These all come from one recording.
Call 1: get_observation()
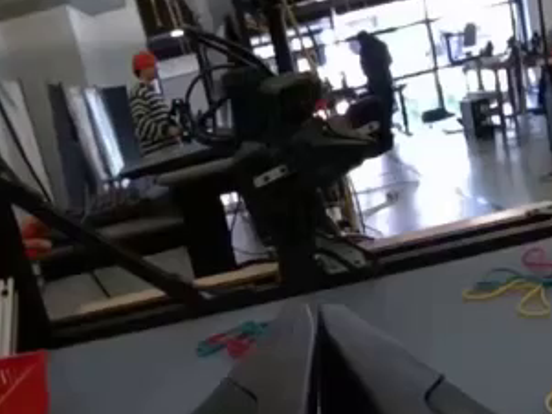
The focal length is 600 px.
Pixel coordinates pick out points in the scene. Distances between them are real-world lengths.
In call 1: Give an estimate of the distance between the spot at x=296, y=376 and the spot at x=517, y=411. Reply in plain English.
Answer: ~40.9 cm
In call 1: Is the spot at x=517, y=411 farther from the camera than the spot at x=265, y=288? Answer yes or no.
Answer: no
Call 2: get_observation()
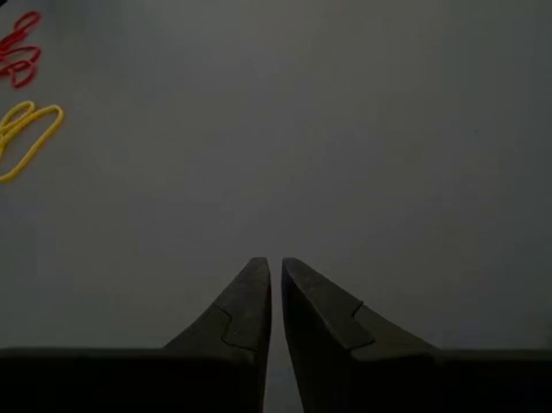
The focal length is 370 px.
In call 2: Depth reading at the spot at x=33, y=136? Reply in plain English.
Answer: About 25.1 cm from the camera.
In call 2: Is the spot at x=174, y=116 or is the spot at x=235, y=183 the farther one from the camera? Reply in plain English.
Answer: Farther: the spot at x=174, y=116
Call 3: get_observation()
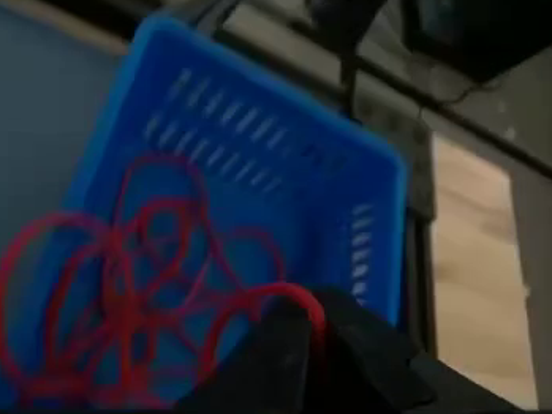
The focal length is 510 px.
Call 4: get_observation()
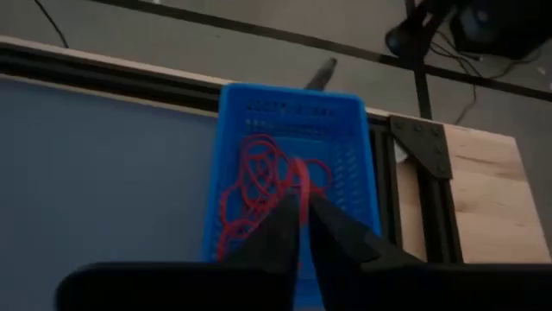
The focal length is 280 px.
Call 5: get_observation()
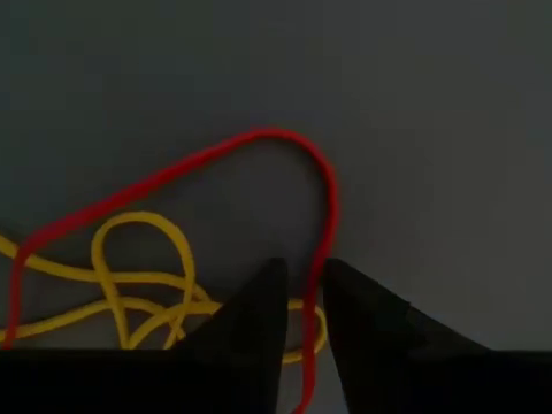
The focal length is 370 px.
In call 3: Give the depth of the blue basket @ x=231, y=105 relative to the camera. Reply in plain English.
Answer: 18.9 cm.
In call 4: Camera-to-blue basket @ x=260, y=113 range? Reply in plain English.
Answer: Looks like 24.0 cm.
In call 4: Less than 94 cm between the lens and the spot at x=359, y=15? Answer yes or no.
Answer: no
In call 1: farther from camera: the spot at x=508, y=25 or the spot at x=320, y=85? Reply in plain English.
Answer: The spot at x=508, y=25 is farther.
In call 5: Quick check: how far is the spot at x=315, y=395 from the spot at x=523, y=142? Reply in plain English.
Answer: Estimated: 9.6 cm.
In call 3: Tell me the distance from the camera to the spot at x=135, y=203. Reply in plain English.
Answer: Roughly 19.5 cm from the viewpoint.
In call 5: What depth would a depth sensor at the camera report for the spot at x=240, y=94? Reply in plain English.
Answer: It's about 8.3 cm away.
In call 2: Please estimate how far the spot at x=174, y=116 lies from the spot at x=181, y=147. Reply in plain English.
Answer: I'd say 2.8 cm.
